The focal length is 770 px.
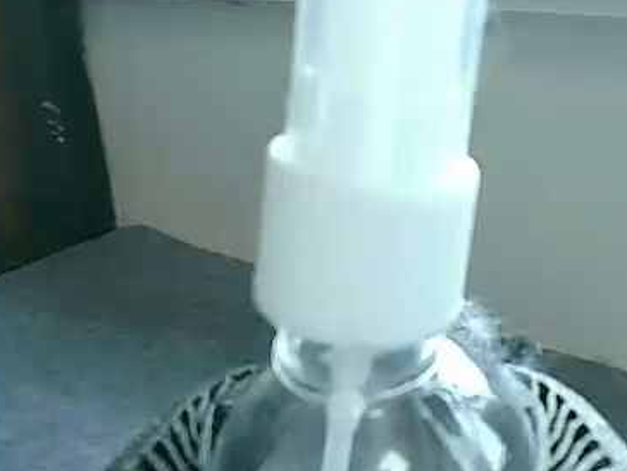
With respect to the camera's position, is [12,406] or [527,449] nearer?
[527,449]

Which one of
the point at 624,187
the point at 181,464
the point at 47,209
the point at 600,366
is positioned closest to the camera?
the point at 181,464

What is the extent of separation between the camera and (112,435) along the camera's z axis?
0.525 m

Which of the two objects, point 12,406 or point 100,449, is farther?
point 12,406

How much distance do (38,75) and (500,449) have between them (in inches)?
30.34

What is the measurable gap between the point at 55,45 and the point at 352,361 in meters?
0.767

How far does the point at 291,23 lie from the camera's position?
60.8 cm

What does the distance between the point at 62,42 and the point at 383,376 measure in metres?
0.769

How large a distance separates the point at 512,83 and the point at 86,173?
50.4 cm

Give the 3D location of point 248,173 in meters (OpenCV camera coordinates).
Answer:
(-0.057, -0.055, 0.703)

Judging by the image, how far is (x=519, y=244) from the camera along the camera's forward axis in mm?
539

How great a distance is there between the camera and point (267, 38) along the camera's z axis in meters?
0.631

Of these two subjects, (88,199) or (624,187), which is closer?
(624,187)

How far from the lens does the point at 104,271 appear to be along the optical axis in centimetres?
75.8

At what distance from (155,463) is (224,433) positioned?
0.034ft

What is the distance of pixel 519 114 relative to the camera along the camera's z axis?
50.2 centimetres

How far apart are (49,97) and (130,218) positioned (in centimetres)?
14.3

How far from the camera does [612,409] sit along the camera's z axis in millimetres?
482

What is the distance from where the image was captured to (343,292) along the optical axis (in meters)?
0.088

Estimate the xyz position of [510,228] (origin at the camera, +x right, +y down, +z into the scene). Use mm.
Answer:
(139, -5, 539)

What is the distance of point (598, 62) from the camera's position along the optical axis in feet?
1.487

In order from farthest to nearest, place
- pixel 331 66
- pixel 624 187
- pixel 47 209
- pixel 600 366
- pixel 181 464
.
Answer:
pixel 47 209
pixel 600 366
pixel 624 187
pixel 181 464
pixel 331 66

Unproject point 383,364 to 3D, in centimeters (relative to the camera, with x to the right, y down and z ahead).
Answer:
(0.8, 1.6, 9.4)
